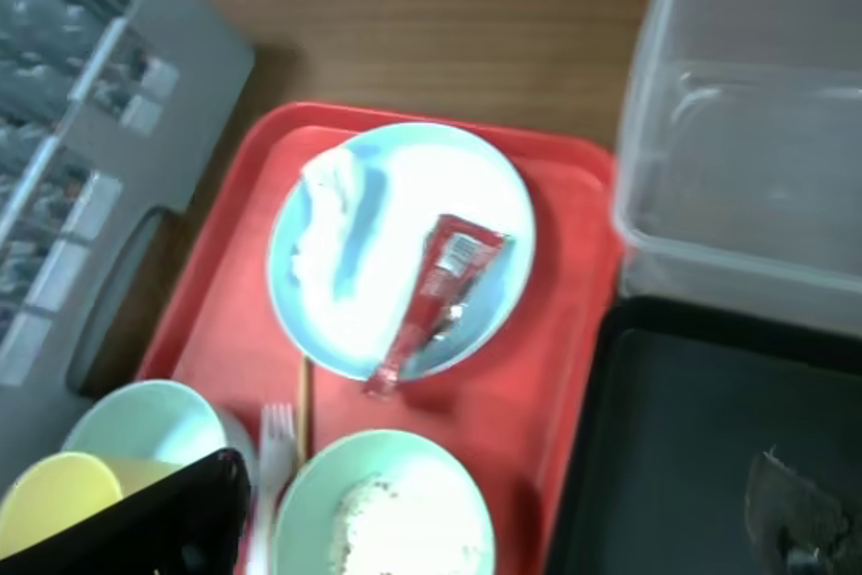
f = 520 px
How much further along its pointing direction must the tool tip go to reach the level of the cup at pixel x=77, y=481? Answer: About 0.127 m.
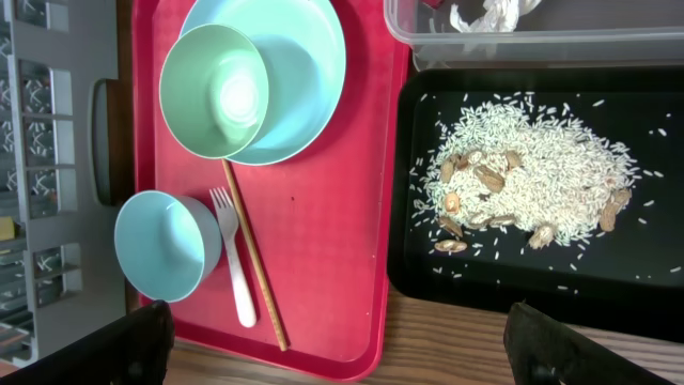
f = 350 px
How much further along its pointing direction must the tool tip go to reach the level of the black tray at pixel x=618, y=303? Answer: About 0.147 m.
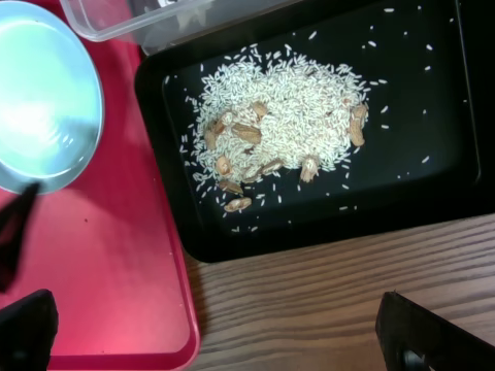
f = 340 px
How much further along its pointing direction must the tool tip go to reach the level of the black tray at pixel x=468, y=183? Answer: About 0.184 m.
